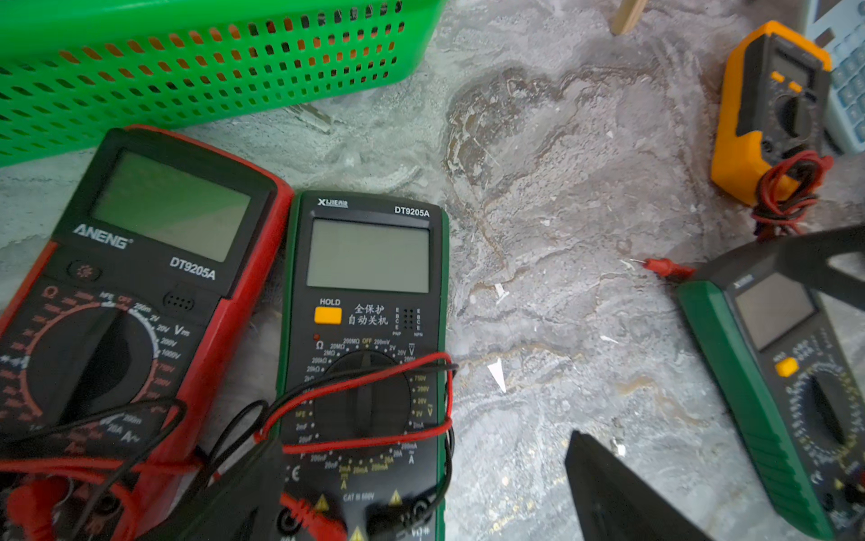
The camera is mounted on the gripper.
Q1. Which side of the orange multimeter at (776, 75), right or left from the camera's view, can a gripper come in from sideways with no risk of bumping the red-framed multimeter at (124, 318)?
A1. right

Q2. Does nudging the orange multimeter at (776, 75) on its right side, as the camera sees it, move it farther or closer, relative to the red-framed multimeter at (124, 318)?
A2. closer

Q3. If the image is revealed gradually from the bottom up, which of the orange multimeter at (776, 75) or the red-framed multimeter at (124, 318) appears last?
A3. the orange multimeter

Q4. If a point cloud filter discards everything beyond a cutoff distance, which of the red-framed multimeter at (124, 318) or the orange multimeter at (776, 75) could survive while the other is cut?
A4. the red-framed multimeter

